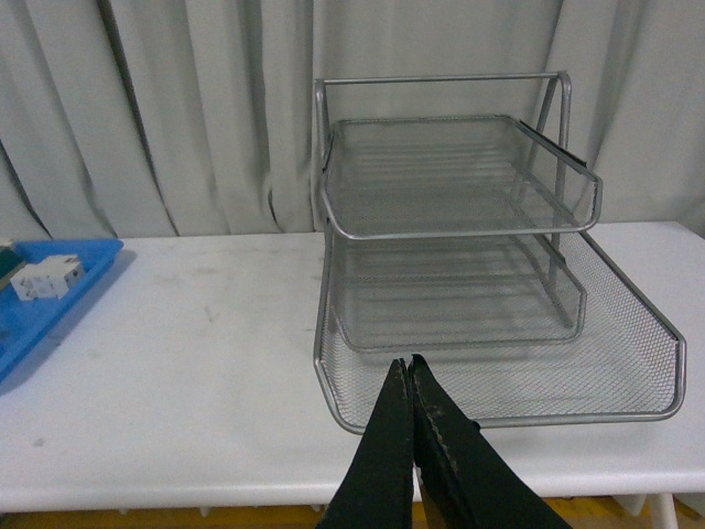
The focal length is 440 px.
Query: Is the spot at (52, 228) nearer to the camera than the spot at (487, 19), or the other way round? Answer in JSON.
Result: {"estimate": "spot at (487, 19)"}
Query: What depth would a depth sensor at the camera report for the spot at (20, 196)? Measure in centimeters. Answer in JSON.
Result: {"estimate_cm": 71.4}
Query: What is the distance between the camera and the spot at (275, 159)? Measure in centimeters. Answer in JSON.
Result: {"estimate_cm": 65.9}
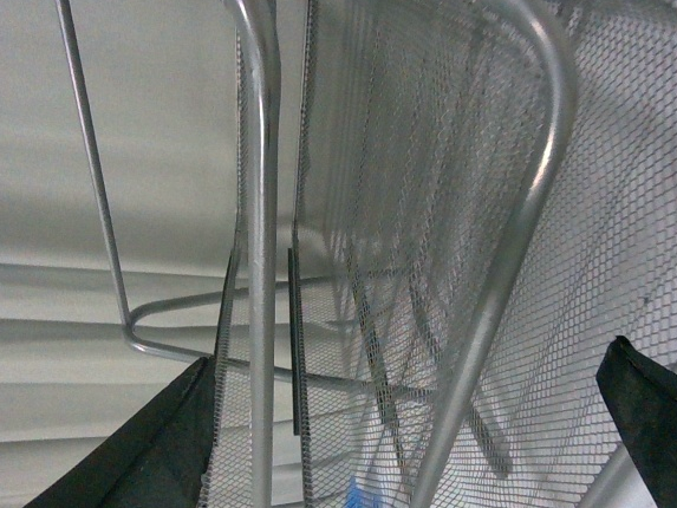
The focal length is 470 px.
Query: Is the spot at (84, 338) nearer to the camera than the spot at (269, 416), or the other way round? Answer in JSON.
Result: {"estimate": "spot at (269, 416)"}
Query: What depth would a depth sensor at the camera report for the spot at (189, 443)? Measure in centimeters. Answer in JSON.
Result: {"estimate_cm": 8.6}
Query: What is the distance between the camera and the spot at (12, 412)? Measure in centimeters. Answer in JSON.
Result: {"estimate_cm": 51.9}
